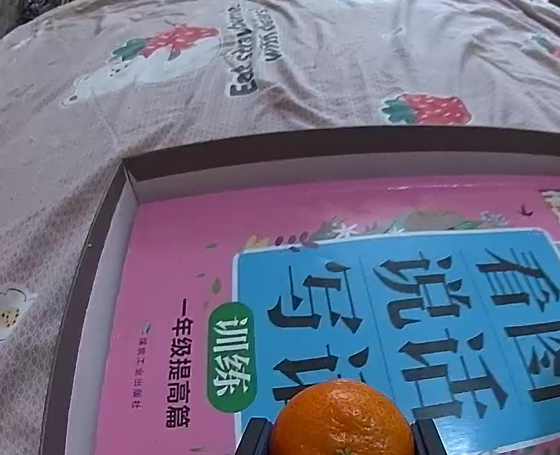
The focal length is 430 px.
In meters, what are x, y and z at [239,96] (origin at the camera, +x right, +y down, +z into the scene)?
(-0.035, -0.108, 0.338)

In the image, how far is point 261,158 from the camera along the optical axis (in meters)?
0.244

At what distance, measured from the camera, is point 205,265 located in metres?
0.212

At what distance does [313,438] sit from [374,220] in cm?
15.4

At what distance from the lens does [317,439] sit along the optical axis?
0.278ft

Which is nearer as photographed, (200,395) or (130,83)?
(200,395)

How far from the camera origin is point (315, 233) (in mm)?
221

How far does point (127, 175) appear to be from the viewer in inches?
9.64

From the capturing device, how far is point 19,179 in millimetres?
284

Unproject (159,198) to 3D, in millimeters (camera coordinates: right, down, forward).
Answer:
(-73, -19, 253)

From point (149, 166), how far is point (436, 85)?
0.257 metres

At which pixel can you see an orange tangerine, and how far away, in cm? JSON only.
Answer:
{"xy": [342, 449], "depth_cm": 8.1}

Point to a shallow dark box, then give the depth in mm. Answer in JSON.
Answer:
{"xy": [114, 234], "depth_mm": 218}

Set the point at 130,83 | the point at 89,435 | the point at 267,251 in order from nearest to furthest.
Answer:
1. the point at 89,435
2. the point at 267,251
3. the point at 130,83

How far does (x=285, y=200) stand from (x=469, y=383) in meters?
0.139

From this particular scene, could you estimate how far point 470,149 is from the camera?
0.241m

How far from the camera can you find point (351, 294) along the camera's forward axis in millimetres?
190

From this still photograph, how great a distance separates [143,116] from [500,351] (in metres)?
0.302
